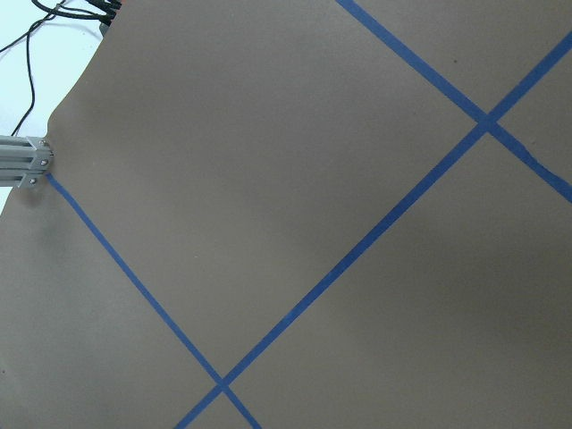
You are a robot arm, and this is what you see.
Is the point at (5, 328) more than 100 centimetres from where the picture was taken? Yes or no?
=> No.
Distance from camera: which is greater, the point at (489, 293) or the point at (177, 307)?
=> The point at (177, 307).
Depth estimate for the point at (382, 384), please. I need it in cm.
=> 40.7 centimetres.
